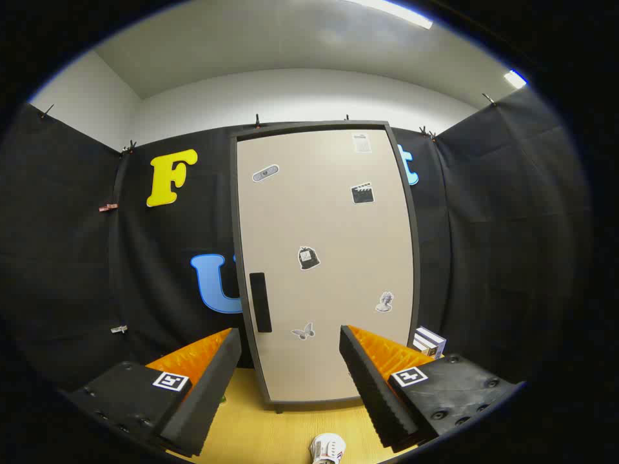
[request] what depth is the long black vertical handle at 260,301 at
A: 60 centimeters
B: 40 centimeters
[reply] B: 40 centimeters
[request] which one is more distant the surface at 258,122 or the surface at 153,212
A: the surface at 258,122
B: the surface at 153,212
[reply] A: the surface at 258,122
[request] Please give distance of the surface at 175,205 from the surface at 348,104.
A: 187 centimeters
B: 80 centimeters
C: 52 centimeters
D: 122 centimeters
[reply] D: 122 centimeters
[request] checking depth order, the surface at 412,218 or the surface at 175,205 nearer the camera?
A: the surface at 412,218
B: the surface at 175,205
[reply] A: the surface at 412,218
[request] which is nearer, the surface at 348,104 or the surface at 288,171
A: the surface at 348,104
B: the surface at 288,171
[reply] B: the surface at 288,171
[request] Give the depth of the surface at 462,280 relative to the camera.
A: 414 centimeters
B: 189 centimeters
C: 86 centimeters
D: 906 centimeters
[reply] C: 86 centimeters
